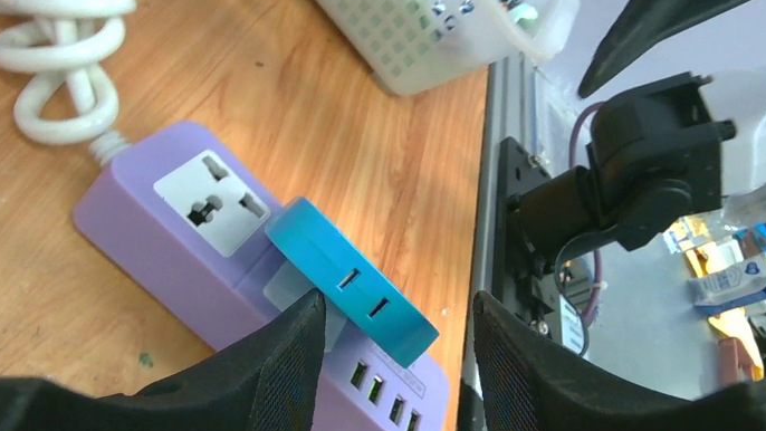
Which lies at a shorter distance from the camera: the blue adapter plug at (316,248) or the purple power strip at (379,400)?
The blue adapter plug
